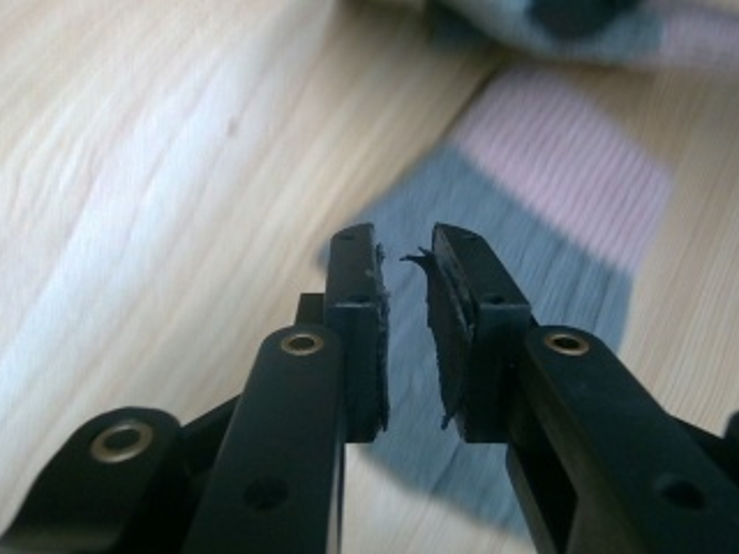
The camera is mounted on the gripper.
Depth reading at the surface at (19, 266)?
148 millimetres
Depth reading at the surface at (158, 139)?
168 millimetres
Depth reading at the surface at (493, 153)?
178 millimetres
Depth reading at the surface at (1, 102)?
160 millimetres
Depth reading at the surface at (590, 70)?
220 millimetres
Depth reading at the surface at (1, 285)?
146 millimetres
